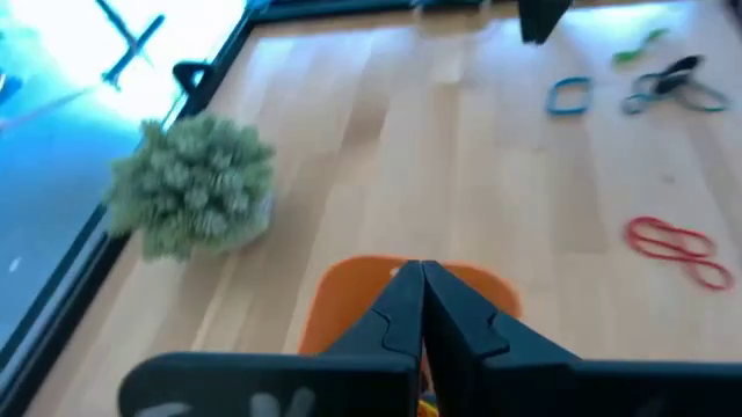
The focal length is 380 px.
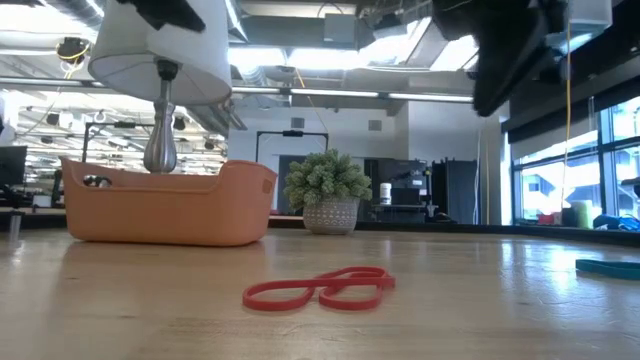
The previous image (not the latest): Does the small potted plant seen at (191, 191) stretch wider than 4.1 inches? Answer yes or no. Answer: yes
